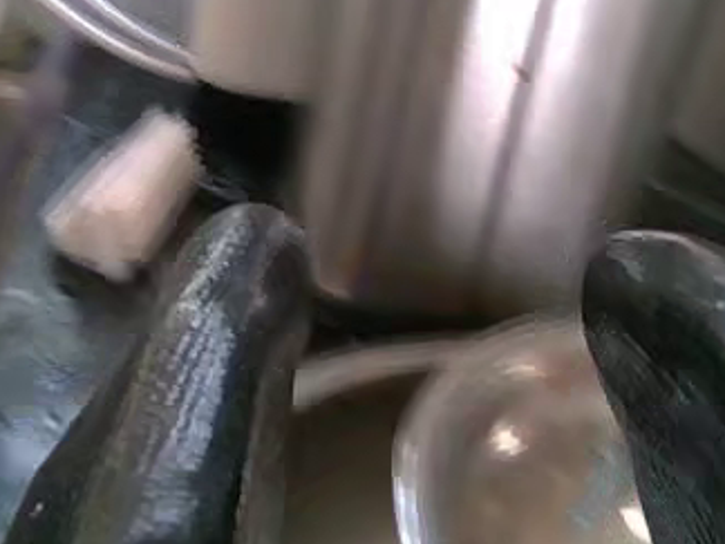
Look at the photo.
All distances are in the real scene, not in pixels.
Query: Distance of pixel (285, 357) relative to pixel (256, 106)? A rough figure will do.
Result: 12 inches
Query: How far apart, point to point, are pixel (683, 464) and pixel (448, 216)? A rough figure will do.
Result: 8 inches
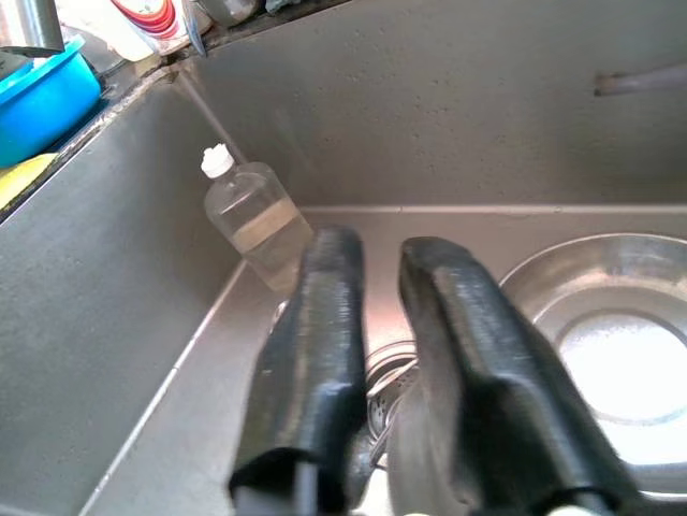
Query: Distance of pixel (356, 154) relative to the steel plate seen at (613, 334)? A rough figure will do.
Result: 10 inches
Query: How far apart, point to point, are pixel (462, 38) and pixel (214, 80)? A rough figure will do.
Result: 10 inches
